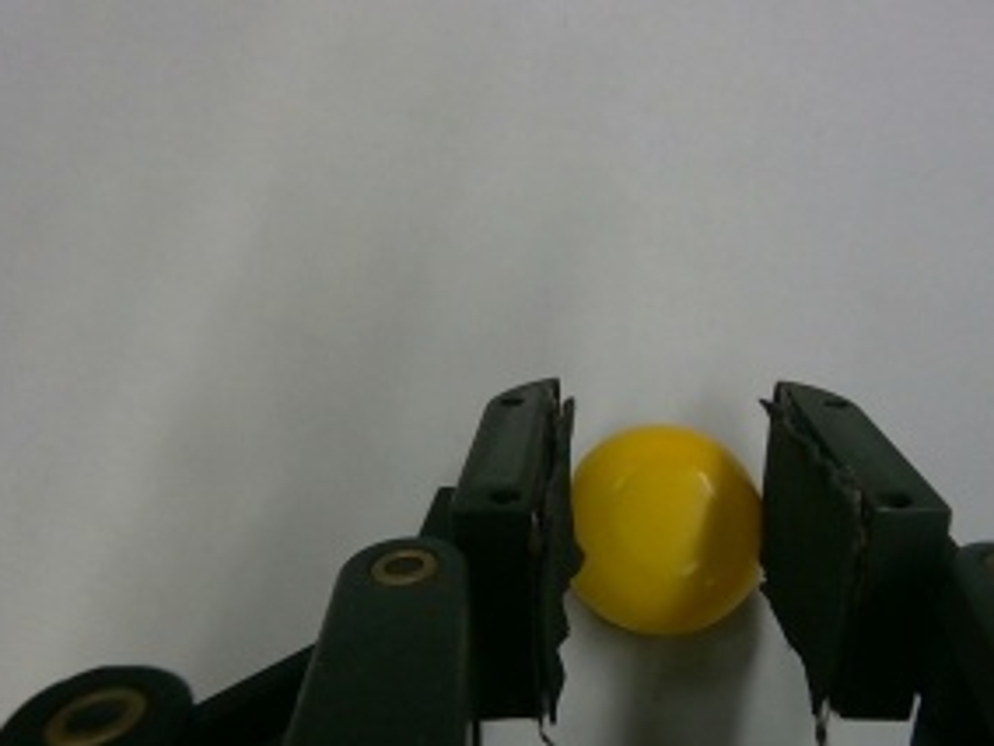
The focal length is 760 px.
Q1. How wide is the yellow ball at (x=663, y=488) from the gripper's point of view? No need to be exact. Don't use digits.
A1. twenty-one millimetres

